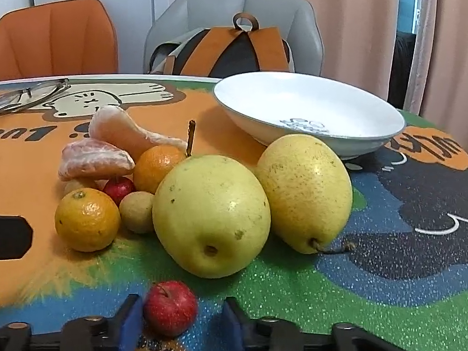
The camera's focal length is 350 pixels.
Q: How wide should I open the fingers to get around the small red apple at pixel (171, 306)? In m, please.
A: 0.025 metres
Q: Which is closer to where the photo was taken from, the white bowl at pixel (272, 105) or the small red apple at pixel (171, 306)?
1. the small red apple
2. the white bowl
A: 1
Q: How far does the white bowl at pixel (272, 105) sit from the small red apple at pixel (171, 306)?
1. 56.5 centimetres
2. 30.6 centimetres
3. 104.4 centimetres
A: 2
